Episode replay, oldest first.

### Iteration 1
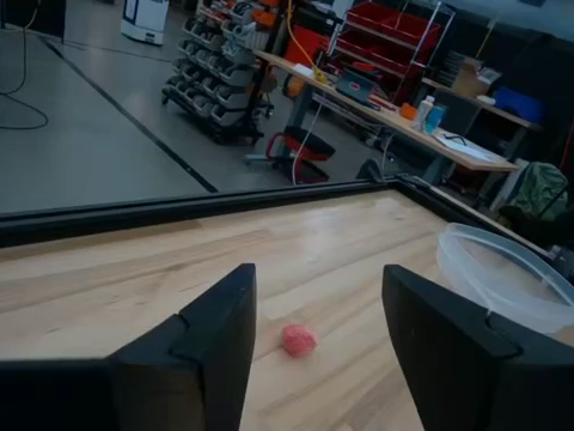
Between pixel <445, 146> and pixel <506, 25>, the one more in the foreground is pixel <445, 146>.
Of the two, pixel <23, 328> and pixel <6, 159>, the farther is pixel <6, 159>.
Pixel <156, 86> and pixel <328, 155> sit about 7.1 ft from each other.

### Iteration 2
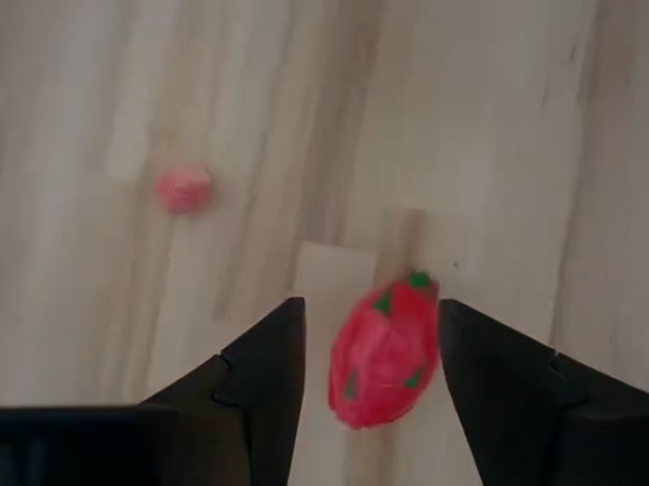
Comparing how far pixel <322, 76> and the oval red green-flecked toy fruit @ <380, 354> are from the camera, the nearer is the oval red green-flecked toy fruit @ <380, 354>.

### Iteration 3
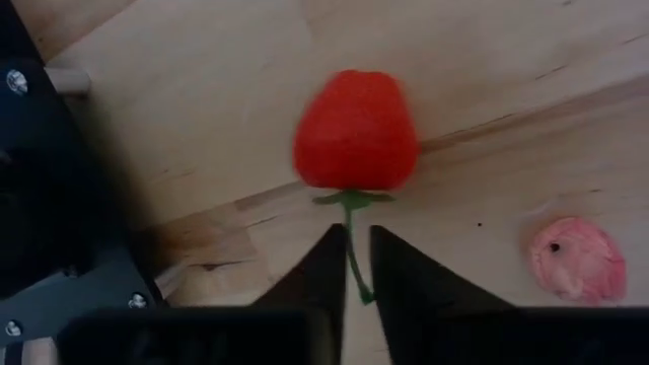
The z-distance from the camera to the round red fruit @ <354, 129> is 0.3 ft.

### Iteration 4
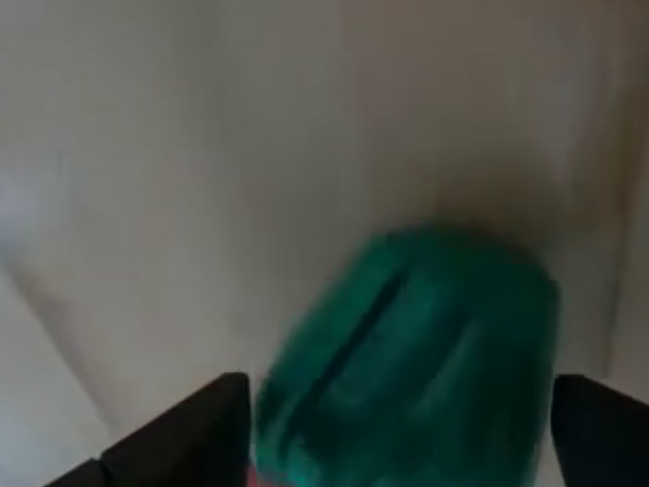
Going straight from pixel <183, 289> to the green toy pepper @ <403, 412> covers 0.2 ft.
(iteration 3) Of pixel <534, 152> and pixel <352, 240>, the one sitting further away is pixel <352, 240>.
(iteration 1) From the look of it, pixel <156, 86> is 13.2 ft from the camera.
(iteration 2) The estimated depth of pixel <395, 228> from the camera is 0.8 ft.
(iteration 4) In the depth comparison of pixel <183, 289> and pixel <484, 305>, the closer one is pixel <484, 305>.
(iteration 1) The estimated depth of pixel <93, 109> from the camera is 9.6 ft.
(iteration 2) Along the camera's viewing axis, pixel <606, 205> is 0.7 ft out.
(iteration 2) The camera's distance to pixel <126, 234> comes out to 0.8 ft.
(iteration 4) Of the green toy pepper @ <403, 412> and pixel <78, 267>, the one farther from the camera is pixel <78, 267>.
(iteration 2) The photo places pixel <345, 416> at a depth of 0.6 ft.
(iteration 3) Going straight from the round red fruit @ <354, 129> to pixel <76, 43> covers 0.5 ft.
